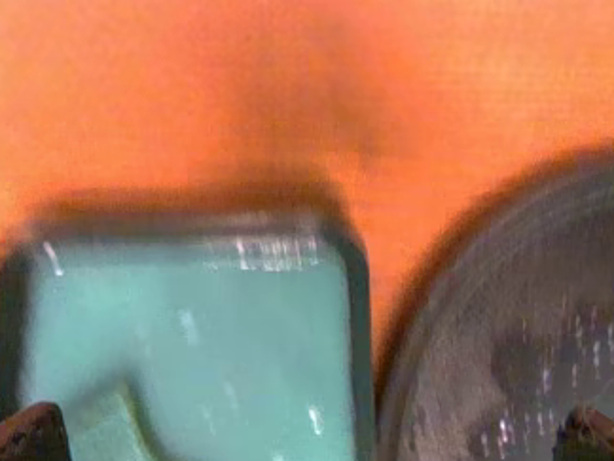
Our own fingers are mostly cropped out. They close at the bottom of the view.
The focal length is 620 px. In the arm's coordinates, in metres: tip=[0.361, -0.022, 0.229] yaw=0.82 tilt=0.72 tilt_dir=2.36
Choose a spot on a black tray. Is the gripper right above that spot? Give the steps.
Black tray: pixel (463, 374)
Going straight down, the gripper lands at: (296, 402)
Gap right in the image ≈ 0.086 m
Gap up in the image ≈ 0.015 m
Image right, in the arm's axes = (cos(yaw), sin(yaw)) = (cos(0.82), sin(0.82)) = (0.682, 0.731)
Image up, in the arm's axes = (-sin(yaw), cos(yaw)) = (-0.731, 0.682)
Move = gap right × image right + gap up × image up = 0.086 × (0.682, 0.731) + 0.015 × (-0.731, 0.682) = (0.048, 0.073) m
Target = tip + move = (0.361, -0.022) + (0.048, 0.073) = (0.409, 0.051) m
Distance to move = √(0.048² + 0.073²) = 0.087 m
Lined up (within 0.02 m)? 0.087 ≥ 0.02, so no
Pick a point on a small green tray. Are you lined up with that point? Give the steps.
Small green tray: pixel (194, 334)
Going straight down, the gripper lands at: (296, 402)
Gap right in the image ≈ -0.055 m
Gap up in the image ≈ 0.034 m
Image right, in the arm's axes = (cos(yaw), sin(yaw)) = (cos(0.82), sin(0.82)) = (0.682, 0.731)
Image up, in the arm's axes = (-sin(yaw), cos(yaw)) = (-0.731, 0.682)
Move = gap right × image right + gap up × image up = -0.055 × (0.682, 0.731) + 0.034 × (-0.731, 0.682) = (-0.062, -0.017) m
Target = tip + move = (0.361, -0.022) + (-0.062, -0.017) = (0.299, -0.039) m
Distance to move = √((-0.062)² + (-0.017)²) = 0.064 m
Lined up (within 0.02 m)? 0.064 ≥ 0.02, so no
